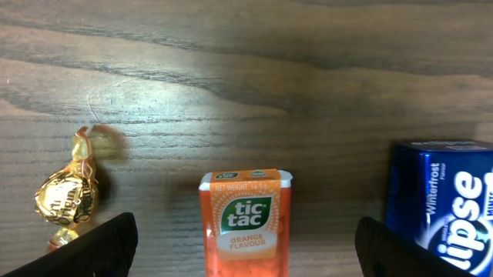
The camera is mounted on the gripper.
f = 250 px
**Question:** To slide the gold candy at 68,195 toward the blue pack at 447,195, which way should I push it, right or left, from the camera's view?
**Answer:** right

**Question:** If the image were mirrored left-to-right, which side would the gold candy at 68,195 be on relative to the blue pack at 447,195, right or left?
**Answer:** right

